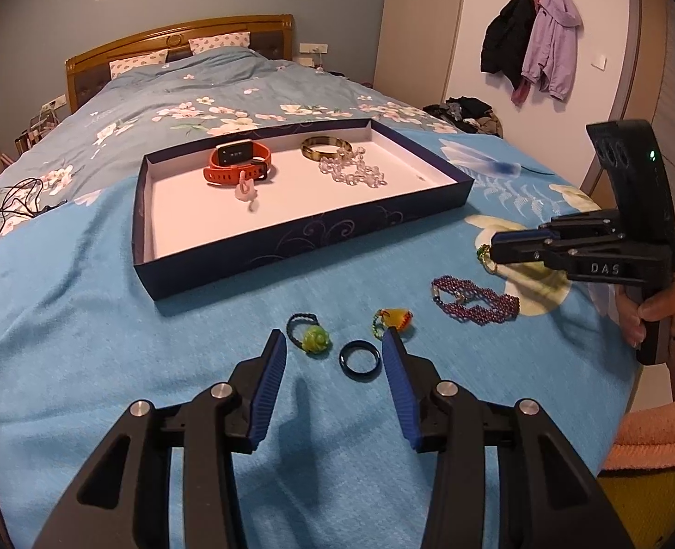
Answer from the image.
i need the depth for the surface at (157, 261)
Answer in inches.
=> 5.4 in
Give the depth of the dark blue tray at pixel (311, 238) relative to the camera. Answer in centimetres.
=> 19.1 cm
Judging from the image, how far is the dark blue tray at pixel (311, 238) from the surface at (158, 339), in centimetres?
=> 11.8 cm
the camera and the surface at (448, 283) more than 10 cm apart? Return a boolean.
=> true
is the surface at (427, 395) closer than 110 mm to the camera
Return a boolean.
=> true
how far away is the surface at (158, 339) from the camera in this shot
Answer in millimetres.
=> 138 mm
